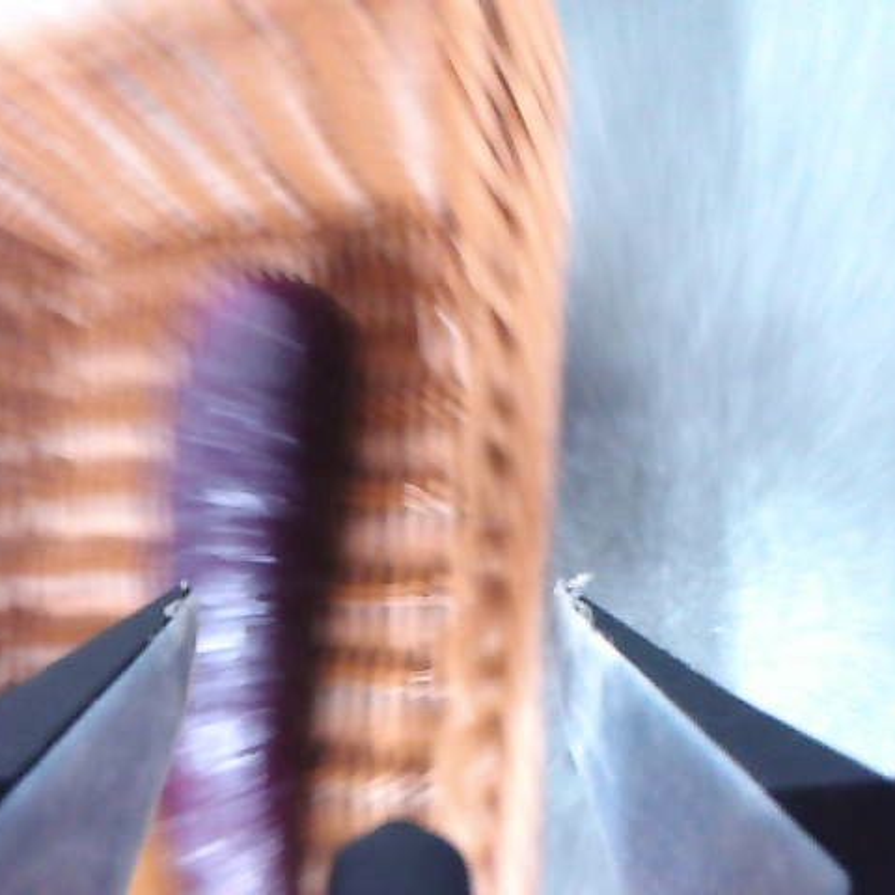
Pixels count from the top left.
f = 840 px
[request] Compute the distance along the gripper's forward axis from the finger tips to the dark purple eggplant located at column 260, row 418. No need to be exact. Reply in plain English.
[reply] Around 50 millimetres to go.
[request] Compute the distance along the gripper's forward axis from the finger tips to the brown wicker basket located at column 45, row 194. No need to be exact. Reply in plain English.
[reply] Around 125 millimetres to go.
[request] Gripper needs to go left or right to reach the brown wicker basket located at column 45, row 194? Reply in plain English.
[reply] From what I can see, left.
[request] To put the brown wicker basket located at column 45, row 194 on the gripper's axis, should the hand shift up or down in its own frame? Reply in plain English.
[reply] It's up.
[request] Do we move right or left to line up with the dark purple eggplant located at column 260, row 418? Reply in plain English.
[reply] Should be left.
